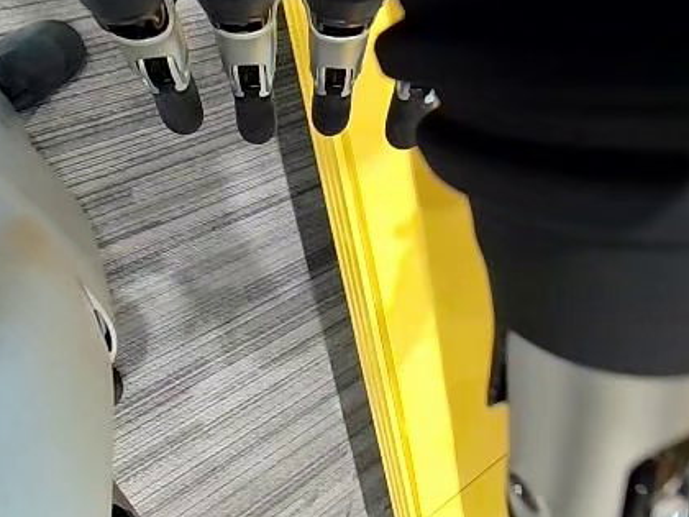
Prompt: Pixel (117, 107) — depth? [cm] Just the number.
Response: 56.0

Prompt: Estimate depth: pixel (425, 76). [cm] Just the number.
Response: 6.3

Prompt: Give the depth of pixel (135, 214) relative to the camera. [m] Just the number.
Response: 0.600

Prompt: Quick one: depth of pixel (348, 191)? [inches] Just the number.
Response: 20.2

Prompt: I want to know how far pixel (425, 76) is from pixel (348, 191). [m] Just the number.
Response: 0.452

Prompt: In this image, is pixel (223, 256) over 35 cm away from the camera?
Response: Yep

